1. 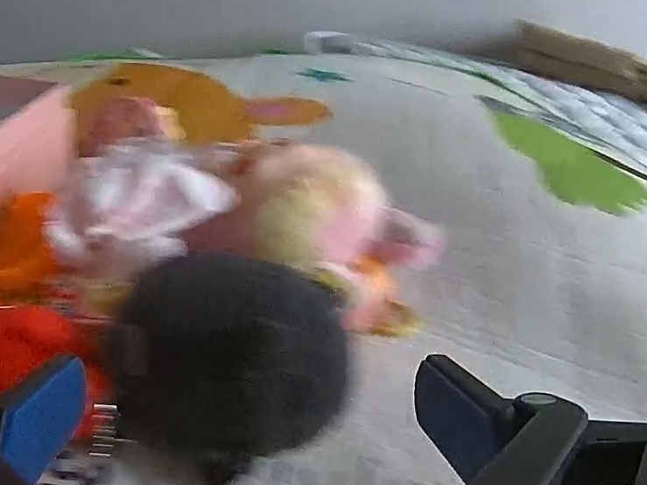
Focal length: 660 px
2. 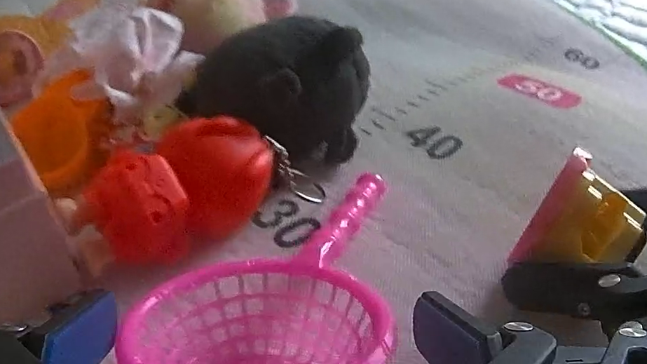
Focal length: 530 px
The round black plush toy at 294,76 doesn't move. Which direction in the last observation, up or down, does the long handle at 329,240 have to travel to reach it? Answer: Up
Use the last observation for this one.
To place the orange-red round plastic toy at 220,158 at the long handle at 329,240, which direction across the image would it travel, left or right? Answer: Right
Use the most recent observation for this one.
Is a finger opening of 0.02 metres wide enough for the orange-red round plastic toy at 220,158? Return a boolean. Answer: False
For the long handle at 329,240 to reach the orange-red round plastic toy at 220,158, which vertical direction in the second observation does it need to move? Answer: Up
